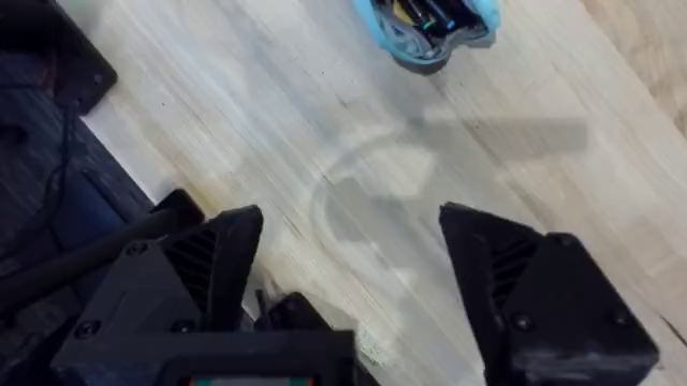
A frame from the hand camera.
**Camera distance of the point at (561, 270)? No need to be exact.**
Looking through the camera, the point at (561, 270) is about 116 mm away.

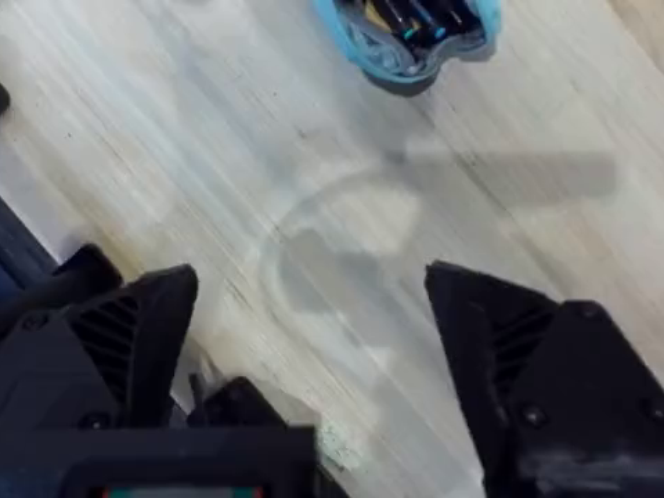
**Camera distance of the point at (638, 119)? No need to be exact.**
Looking through the camera, the point at (638, 119) is about 352 mm away.

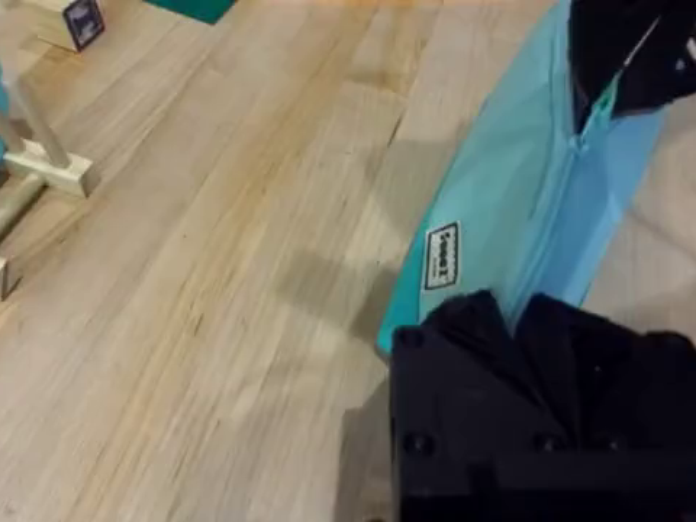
**Camera distance of the point at (456, 116)? No need to be exact.**
Looking through the camera, the point at (456, 116) is about 354 mm away.

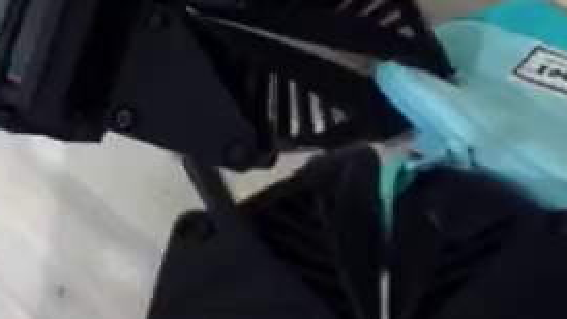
**Camera distance of the point at (212, 102)? No need to be exact.**
Looking through the camera, the point at (212, 102) is about 222 mm away.

